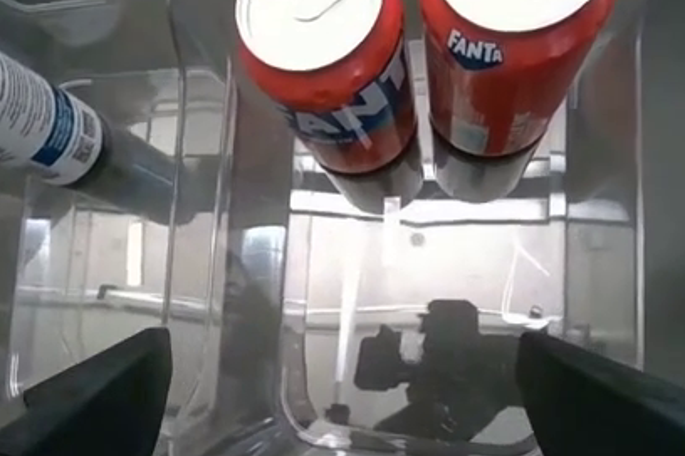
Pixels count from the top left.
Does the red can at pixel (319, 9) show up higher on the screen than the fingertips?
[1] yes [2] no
1
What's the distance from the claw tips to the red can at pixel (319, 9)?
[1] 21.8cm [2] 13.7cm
2
